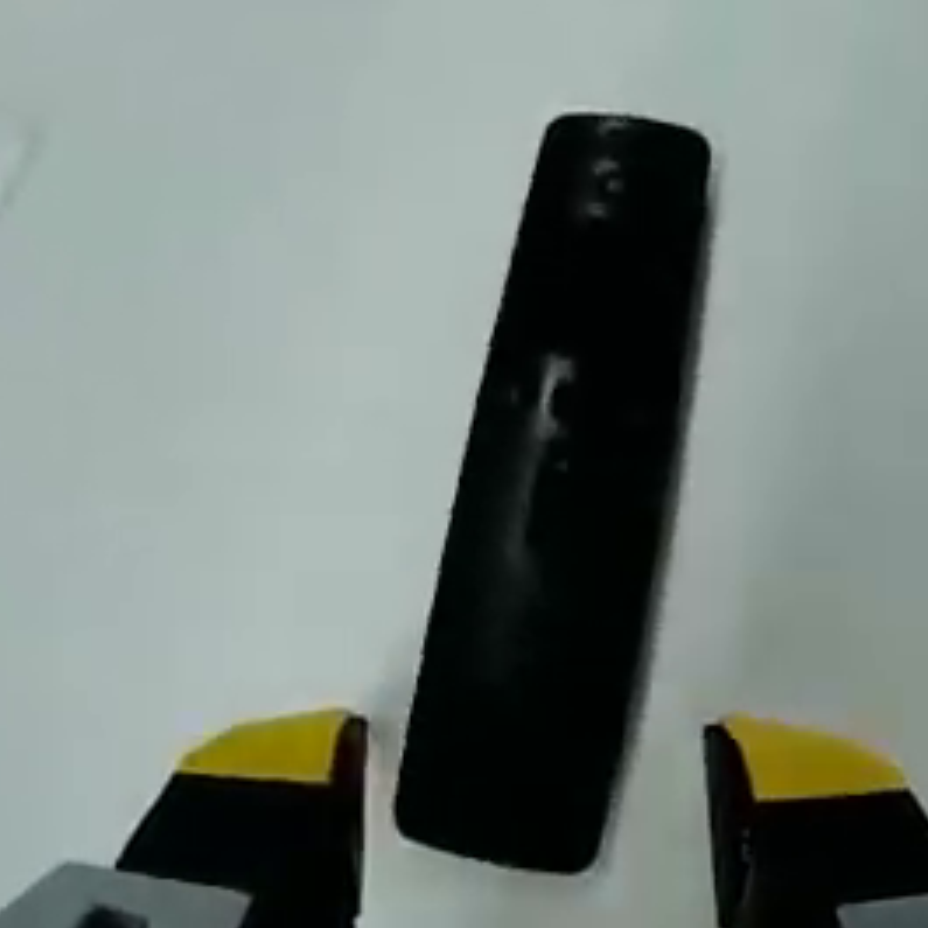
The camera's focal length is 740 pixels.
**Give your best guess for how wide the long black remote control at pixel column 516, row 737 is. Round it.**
4 cm

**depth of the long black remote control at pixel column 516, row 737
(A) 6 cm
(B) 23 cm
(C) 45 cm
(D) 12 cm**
(D)

